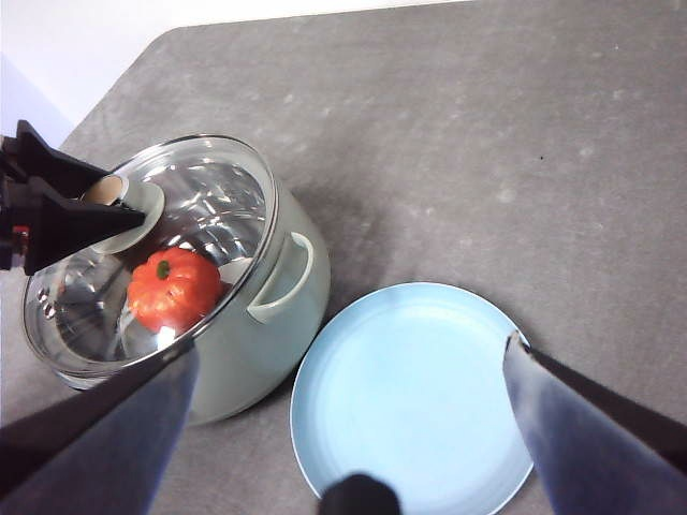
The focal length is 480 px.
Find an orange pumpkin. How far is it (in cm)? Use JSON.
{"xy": [175, 289], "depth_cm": 41.1}
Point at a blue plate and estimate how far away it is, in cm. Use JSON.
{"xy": [413, 348], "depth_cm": 42.2}
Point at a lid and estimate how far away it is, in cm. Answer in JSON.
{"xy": [218, 208], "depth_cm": 49.6}
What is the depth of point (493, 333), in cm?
39.6
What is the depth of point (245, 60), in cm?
81.1
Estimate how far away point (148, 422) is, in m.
0.086
